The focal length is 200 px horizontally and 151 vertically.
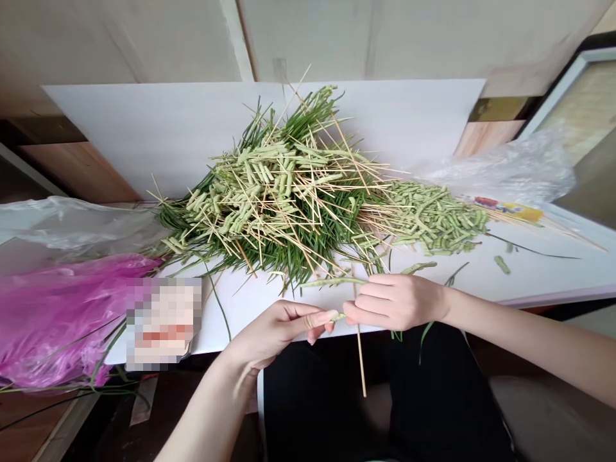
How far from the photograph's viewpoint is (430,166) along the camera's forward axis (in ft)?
2.027

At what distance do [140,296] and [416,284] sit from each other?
1.636 ft

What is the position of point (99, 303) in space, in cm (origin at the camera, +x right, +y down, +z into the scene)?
(-34.3, 16.0, 35.7)

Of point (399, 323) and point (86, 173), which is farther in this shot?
point (86, 173)

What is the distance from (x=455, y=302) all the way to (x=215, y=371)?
0.266 m

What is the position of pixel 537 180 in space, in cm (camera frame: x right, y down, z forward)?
(62.0, -17.9, 51.8)

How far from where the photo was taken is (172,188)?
1.454m

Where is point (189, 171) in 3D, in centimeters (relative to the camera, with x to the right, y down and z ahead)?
(-77.8, -51.8, 141.6)

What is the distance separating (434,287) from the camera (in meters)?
0.225

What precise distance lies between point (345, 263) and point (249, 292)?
191mm

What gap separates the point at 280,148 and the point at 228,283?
0.362 metres

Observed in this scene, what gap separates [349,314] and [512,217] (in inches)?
23.11

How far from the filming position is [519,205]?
54.7 cm

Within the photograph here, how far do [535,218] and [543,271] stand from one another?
248 mm

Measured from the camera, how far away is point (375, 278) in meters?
0.224

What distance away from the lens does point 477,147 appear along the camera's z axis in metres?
0.631

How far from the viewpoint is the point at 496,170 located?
0.480 m

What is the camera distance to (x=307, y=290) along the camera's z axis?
360mm

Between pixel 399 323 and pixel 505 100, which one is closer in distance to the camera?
pixel 399 323

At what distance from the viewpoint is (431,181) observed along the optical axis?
576 millimetres
